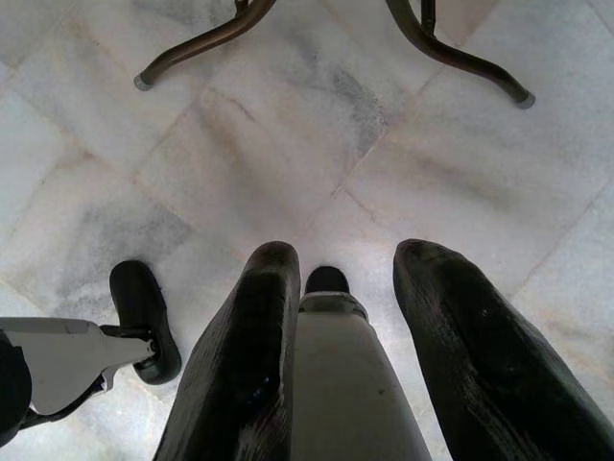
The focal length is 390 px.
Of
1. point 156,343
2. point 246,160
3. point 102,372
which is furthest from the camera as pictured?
point 246,160

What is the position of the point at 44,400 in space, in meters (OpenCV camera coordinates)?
(-0.225, 0.148, 0.326)

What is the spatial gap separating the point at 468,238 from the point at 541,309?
0.16m

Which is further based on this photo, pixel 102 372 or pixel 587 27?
pixel 587 27

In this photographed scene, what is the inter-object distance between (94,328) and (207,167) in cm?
32.2

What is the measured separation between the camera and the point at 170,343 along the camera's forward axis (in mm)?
601

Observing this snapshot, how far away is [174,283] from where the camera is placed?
630 millimetres

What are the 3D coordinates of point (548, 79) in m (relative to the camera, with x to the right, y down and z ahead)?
(0.400, -0.244, 0.647)

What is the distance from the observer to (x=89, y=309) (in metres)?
0.63

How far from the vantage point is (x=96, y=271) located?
2.081 feet

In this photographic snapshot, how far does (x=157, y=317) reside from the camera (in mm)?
594

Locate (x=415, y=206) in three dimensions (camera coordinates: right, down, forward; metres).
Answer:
(0.174, -0.030, 0.633)

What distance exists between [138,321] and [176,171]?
24.5 cm

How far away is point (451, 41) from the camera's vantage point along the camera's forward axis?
0.65 meters

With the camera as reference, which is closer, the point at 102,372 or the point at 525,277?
the point at 102,372

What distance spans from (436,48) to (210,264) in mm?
454

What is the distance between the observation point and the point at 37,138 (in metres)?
0.65

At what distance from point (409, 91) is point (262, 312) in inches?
25.58

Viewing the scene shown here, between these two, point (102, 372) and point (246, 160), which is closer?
point (102, 372)

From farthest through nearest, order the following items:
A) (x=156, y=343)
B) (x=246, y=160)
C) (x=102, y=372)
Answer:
(x=246, y=160)
(x=156, y=343)
(x=102, y=372)

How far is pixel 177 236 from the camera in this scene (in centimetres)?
63.5

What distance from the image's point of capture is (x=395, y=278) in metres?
0.11

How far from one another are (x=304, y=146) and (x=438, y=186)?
230 millimetres
